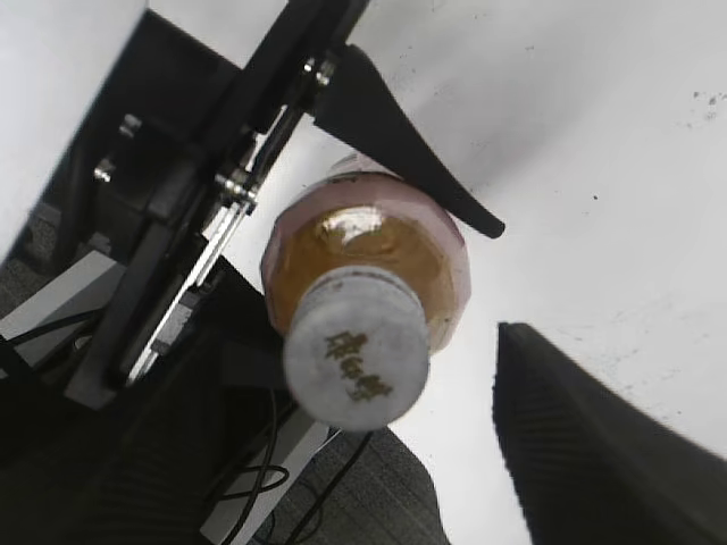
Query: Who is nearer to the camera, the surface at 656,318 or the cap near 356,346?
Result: The cap near 356,346.
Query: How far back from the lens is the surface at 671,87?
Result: 298 mm.
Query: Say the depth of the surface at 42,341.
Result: 627 mm.
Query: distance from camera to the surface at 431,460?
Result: 350 mm.
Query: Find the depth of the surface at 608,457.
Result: 72 mm.
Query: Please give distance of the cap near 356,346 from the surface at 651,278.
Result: 263 mm.
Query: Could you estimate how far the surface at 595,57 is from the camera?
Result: 299 mm.
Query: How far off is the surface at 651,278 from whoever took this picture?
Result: 317 mm.
